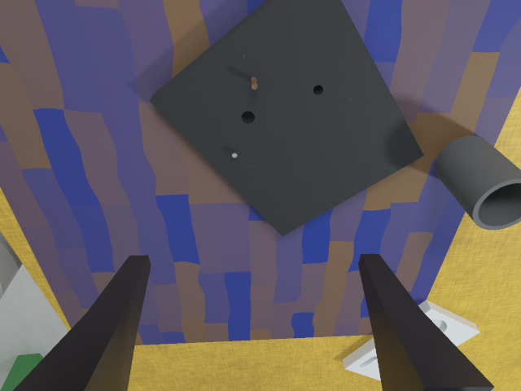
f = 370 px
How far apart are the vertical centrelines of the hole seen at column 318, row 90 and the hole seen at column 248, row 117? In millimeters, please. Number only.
55
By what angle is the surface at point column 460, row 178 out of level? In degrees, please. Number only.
90
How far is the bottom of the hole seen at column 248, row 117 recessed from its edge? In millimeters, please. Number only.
7
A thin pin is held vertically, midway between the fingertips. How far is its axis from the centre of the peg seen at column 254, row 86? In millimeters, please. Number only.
8
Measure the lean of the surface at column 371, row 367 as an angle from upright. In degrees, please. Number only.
89
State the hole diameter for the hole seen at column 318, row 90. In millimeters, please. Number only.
7
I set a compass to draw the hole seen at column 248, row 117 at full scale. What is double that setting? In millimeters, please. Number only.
10
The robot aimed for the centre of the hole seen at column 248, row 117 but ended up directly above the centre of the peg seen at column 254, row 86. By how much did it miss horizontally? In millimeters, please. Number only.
28
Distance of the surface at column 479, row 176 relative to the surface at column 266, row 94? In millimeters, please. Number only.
169
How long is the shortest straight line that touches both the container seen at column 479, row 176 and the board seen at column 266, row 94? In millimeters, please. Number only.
21
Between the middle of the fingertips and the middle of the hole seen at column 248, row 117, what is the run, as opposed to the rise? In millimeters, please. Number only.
23
